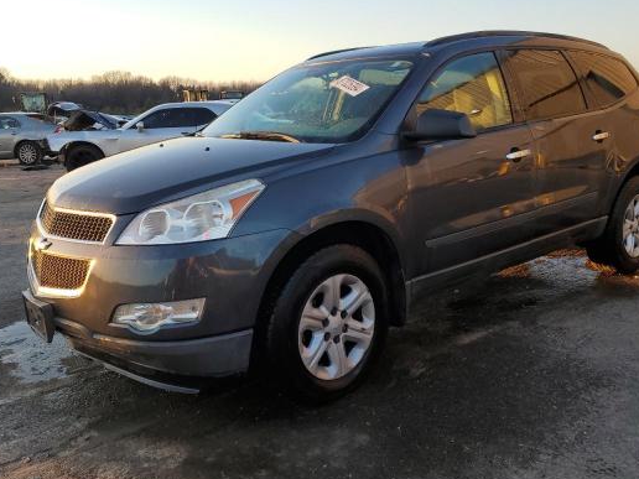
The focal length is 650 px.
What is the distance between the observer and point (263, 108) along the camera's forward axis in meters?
4.29

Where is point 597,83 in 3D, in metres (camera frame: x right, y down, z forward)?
(2.08, -1.17, 4.82)

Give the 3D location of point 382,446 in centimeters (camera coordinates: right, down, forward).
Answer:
(27, 89, 281)

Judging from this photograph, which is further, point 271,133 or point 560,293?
point 560,293

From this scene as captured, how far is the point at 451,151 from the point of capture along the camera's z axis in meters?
3.61

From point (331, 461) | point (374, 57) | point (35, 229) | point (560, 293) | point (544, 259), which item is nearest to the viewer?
point (331, 461)

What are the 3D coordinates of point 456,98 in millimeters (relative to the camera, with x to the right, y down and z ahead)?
(807, -833, 3807)

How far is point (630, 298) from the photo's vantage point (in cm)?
474

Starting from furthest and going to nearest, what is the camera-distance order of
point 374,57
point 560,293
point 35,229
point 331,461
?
point 560,293 > point 374,57 > point 35,229 > point 331,461

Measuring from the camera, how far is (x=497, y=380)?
3.41 metres

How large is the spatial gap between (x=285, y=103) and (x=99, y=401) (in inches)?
83.0

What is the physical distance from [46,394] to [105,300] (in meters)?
1.01

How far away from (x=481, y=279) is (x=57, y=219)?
249 cm

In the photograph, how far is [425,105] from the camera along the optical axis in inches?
143

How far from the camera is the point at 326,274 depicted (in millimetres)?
3036

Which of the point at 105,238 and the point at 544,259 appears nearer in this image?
the point at 105,238

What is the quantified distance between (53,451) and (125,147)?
11.7 metres

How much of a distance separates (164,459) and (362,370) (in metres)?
1.05

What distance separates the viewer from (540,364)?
11.8 ft

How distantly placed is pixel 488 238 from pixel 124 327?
219 centimetres

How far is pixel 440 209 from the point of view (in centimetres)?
357

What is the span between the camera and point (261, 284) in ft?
9.31

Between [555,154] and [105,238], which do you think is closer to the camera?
[105,238]
